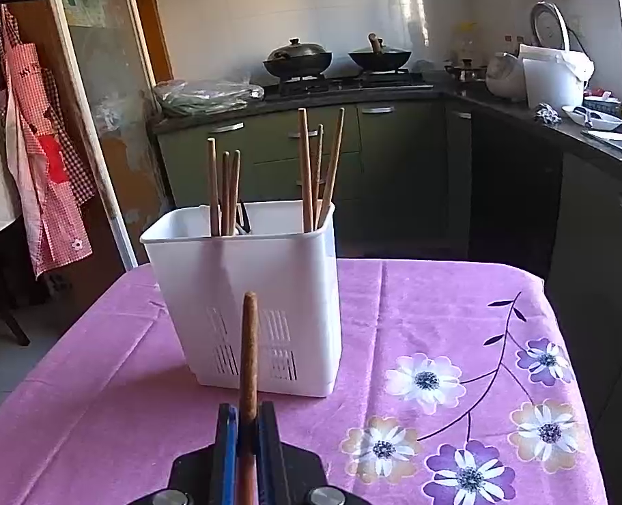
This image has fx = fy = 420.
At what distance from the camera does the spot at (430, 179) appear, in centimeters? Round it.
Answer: 189 cm
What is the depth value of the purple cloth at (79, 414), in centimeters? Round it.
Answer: 35 cm
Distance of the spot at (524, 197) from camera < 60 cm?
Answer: no
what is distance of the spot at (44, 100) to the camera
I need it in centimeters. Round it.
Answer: 108 cm
